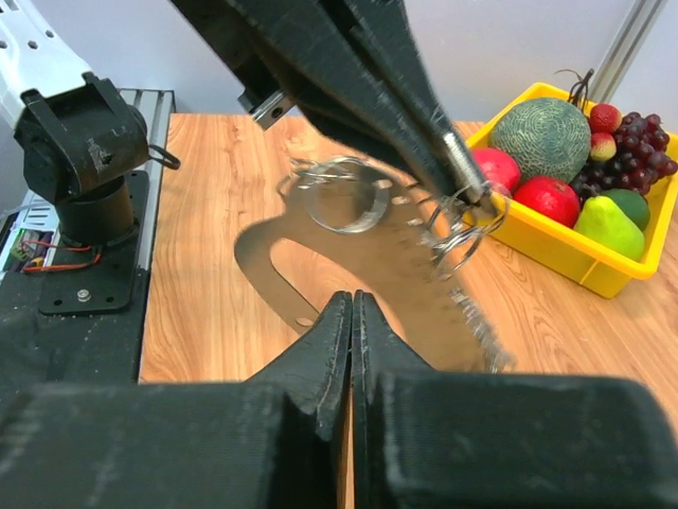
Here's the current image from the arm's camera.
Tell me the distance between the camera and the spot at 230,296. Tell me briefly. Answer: The depth of the spot at 230,296 is 426 millimetres.
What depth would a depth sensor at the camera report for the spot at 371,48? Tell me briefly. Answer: The spot at 371,48 is at a depth of 141 millimetres.
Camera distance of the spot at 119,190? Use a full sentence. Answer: Measured from the camera, the spot at 119,190 is 408 millimetres away.
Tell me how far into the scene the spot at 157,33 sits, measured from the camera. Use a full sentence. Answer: The spot at 157,33 appears at a camera distance of 620 millimetres.
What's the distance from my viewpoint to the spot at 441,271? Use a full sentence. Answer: In this image, the depth of the spot at 441,271 is roughly 156 millimetres.
